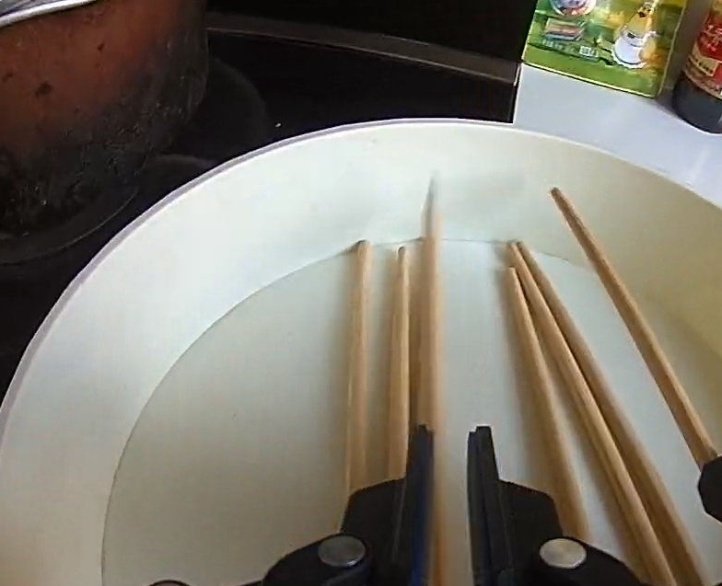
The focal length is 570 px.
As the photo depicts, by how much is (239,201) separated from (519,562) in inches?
5.90

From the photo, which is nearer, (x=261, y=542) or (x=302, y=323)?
(x=261, y=542)

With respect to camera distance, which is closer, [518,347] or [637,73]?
[518,347]

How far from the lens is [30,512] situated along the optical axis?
0.120 m

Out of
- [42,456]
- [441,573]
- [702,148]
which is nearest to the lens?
[42,456]

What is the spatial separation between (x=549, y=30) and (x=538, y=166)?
0.262 metres

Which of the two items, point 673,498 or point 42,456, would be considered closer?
point 42,456

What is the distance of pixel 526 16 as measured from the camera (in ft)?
1.221

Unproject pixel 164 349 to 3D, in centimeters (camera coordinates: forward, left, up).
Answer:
(19.0, 7.0, -1.9)

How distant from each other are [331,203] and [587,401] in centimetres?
12.2

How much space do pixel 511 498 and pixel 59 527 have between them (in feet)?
0.401

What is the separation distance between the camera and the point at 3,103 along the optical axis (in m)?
0.146

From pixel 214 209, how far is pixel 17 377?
0.281 ft

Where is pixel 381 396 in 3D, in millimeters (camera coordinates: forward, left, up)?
(191, -7, -36)

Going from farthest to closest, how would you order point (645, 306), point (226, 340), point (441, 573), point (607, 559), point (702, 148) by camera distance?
point (702, 148) → point (645, 306) → point (226, 340) → point (441, 573) → point (607, 559)

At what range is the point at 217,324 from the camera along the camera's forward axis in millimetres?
210

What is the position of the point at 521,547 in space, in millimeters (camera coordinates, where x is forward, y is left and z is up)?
(81, -25, -41)

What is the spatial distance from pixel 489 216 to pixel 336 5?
270 mm

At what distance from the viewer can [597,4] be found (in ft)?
1.259

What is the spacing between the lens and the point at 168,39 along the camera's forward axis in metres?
0.187

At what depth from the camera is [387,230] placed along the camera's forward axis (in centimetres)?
23.4

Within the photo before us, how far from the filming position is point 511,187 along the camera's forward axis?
22.5cm

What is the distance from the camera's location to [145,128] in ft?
0.654
